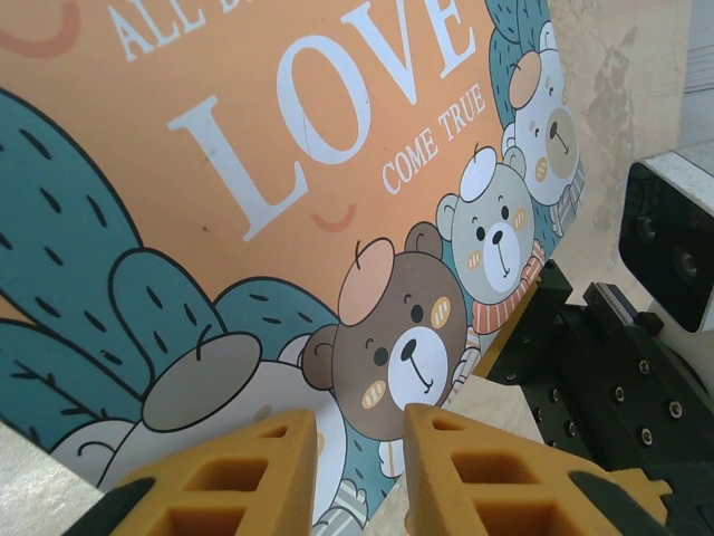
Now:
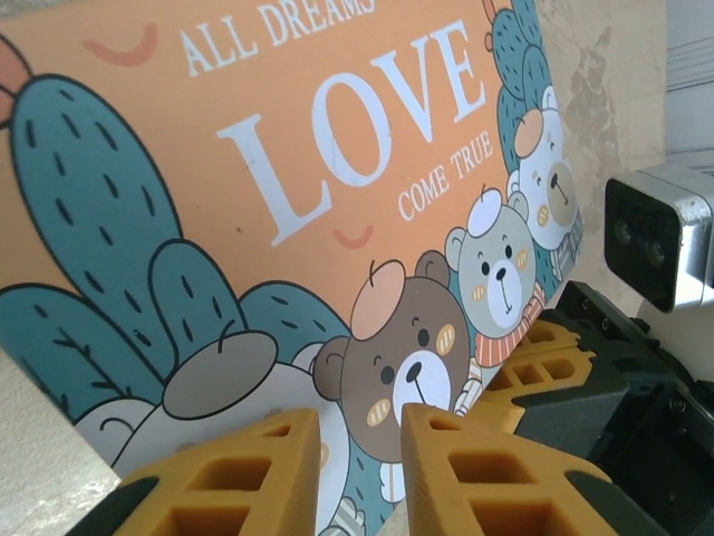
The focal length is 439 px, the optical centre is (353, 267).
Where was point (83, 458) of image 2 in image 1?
hidden
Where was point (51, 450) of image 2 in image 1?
hidden
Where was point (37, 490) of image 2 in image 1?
hidden
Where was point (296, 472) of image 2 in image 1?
on the gripper
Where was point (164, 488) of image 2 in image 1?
on the gripper
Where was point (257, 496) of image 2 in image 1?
on the gripper
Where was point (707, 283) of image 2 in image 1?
out of view
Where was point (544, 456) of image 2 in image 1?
on the gripper
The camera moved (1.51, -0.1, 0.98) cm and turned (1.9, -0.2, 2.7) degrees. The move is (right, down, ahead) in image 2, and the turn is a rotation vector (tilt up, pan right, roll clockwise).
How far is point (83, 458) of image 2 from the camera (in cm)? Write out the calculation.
Same point in image 1: hidden, so can't triangulate
Depth by eye: about 13.2 cm
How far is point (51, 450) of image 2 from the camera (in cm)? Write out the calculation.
Same point in image 1: hidden, so can't triangulate
Depth by eye: about 12.7 cm
